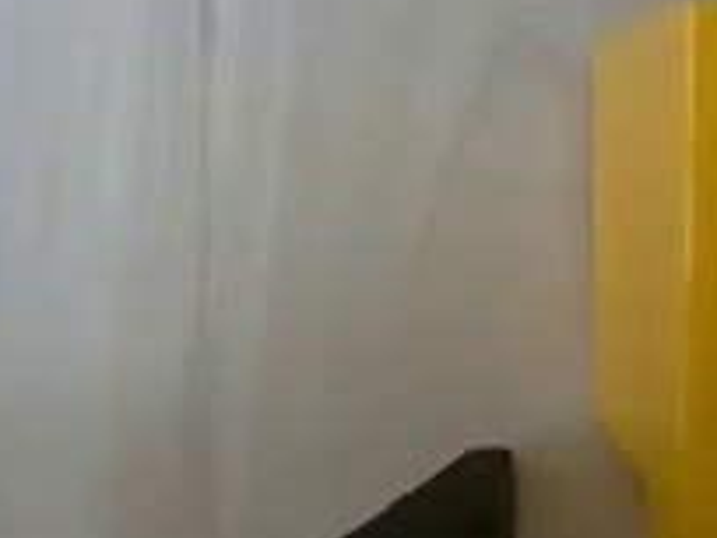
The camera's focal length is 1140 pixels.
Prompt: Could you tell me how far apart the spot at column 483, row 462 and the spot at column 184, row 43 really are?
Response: Looks like 4.7 cm.

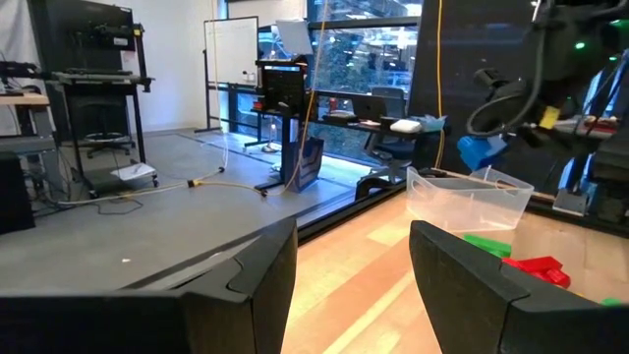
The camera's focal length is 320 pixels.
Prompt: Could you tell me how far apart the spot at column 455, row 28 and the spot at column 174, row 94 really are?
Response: Looks like 363.1 cm.

